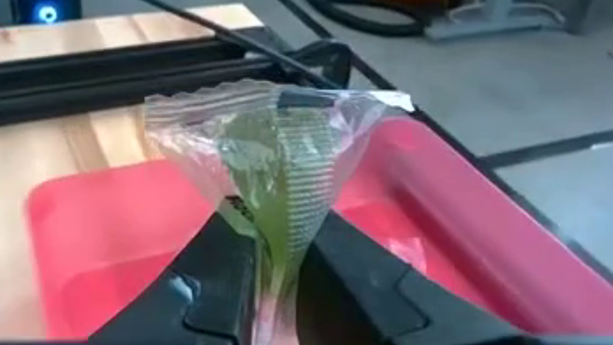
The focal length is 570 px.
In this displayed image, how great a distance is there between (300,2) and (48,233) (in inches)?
108.96

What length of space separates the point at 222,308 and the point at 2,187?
371 millimetres

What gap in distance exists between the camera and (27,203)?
27.9cm

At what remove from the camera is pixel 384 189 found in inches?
16.72

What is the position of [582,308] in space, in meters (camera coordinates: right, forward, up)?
(0.137, 0.315, -0.068)

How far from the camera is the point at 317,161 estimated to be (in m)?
0.103

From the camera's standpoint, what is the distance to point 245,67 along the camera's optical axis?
1.714 feet

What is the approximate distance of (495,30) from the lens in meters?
2.986

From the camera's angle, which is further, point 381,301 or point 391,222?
point 391,222

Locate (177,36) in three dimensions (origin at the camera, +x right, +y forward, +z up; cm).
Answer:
(-13.5, 57.8, 14.2)

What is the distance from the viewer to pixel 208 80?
0.502 metres

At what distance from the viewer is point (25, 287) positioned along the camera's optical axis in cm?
31.7

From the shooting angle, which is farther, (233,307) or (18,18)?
(18,18)

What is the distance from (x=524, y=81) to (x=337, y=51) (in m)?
2.259

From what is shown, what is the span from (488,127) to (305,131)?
2.244m

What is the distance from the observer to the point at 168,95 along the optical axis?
0.489 metres

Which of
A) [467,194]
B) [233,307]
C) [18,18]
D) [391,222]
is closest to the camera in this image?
[233,307]

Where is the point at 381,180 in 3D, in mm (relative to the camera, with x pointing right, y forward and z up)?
(52, 422, -5)

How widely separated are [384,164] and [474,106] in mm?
2056

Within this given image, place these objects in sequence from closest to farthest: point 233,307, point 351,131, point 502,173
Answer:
point 233,307 → point 351,131 → point 502,173

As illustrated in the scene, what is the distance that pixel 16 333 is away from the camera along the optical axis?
294mm

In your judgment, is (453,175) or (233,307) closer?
(233,307)
